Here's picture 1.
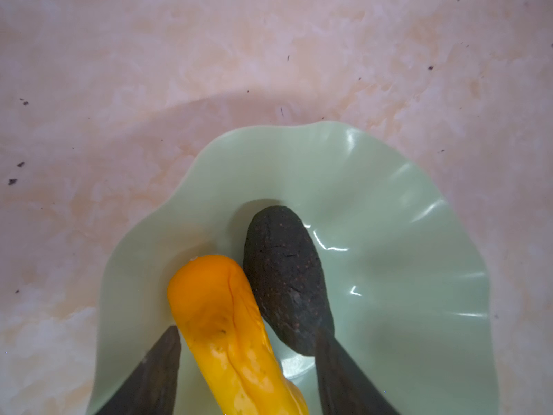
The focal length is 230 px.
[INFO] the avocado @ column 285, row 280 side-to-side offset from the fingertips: 2.3 cm to the right
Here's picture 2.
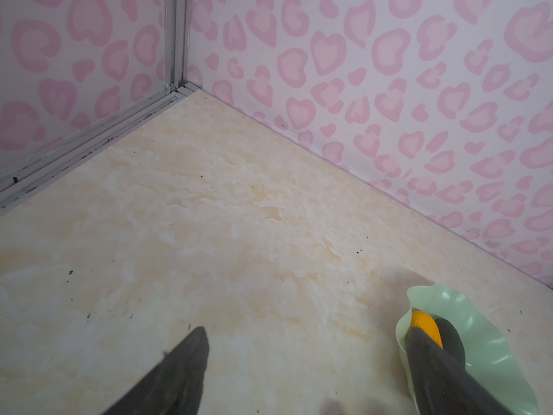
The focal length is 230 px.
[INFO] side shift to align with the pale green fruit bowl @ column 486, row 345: 29.5 cm to the right
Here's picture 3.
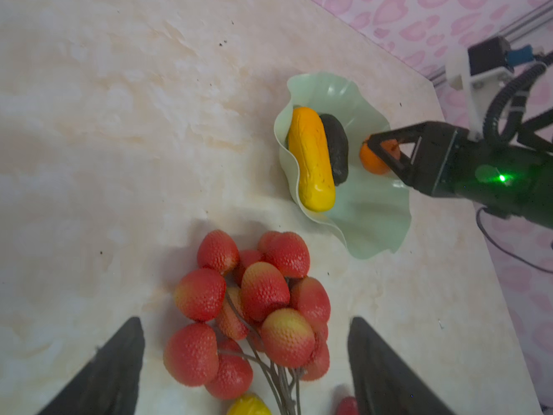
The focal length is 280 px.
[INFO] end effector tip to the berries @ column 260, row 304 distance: 12.8 cm
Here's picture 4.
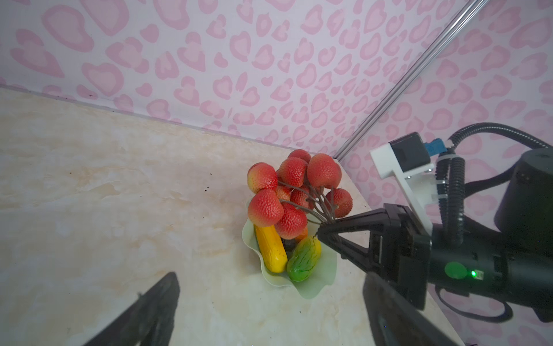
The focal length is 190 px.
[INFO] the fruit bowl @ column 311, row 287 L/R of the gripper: Right
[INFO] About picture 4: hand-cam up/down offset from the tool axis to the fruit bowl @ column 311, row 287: 24.8 cm down
